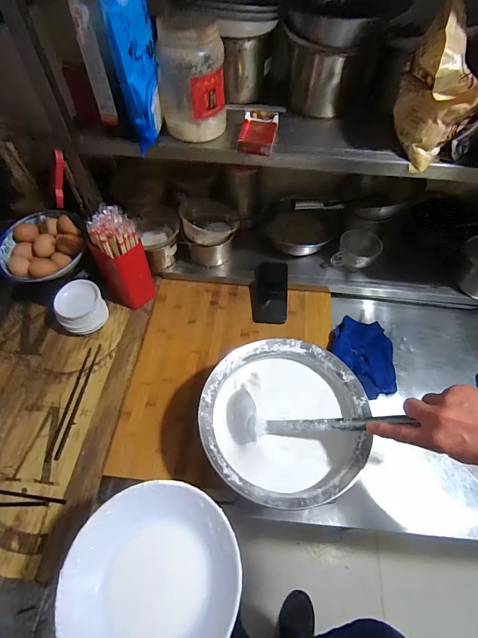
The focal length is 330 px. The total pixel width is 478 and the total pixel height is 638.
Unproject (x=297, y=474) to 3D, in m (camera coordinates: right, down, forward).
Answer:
(0.091, 0.238, 0.506)

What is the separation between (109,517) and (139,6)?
65.2 centimetres

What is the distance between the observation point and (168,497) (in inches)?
15.53

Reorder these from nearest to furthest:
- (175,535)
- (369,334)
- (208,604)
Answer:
(208,604) → (175,535) → (369,334)

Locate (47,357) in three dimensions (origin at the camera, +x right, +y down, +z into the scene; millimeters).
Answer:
(-408, 82, 716)

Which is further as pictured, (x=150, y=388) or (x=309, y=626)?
(x=309, y=626)

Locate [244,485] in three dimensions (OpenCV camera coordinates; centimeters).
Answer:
(0.8, 23.8, 47.2)

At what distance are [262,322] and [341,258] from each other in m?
0.256

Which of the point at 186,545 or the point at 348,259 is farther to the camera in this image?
the point at 348,259

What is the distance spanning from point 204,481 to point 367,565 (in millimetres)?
1053

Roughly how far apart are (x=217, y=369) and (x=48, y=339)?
0.424 metres

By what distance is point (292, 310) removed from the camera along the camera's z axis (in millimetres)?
812

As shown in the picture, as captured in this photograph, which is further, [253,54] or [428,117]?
[253,54]

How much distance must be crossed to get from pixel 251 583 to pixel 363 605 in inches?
16.25

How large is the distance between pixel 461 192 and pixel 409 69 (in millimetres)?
435

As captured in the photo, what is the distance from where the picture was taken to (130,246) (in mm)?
665

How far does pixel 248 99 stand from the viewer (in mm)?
665

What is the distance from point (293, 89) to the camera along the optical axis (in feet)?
2.108

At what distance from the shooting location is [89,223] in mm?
639

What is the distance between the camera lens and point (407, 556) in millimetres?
1425

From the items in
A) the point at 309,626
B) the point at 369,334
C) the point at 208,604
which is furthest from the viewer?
the point at 309,626

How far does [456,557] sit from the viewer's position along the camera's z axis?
53.89 inches

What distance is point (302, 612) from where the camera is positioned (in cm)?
114.6
